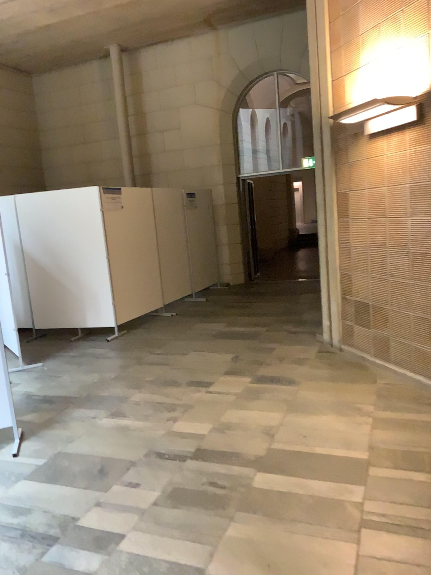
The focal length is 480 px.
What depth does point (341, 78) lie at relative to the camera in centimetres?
428

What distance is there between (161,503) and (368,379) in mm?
2227

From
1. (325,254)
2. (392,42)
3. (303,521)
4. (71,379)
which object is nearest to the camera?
(303,521)

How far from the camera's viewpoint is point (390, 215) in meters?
3.85

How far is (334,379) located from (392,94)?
232 cm

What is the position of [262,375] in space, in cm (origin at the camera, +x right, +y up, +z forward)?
(42, -80, 429)

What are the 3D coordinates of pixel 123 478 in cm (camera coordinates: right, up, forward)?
(-54, -112, 277)

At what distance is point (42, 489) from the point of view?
2730 millimetres

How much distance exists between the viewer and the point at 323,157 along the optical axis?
4.65 metres

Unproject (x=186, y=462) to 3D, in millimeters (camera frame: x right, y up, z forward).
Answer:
(-182, -1070, 2887)

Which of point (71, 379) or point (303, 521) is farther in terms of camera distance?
point (71, 379)

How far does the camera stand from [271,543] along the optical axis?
2.16 meters

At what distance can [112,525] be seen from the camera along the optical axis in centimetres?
236

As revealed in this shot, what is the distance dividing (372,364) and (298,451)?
1.74 meters

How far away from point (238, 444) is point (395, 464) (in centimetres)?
94

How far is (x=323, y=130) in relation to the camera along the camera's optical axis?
4566mm

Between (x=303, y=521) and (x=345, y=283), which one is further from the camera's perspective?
(x=345, y=283)

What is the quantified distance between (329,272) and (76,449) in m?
2.89

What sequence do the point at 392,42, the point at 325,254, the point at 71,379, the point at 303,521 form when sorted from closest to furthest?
the point at 303,521 < the point at 392,42 < the point at 71,379 < the point at 325,254

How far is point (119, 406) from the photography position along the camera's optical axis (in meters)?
3.84

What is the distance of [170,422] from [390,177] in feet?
8.34

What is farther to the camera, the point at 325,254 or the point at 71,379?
the point at 325,254

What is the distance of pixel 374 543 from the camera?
2.12 m
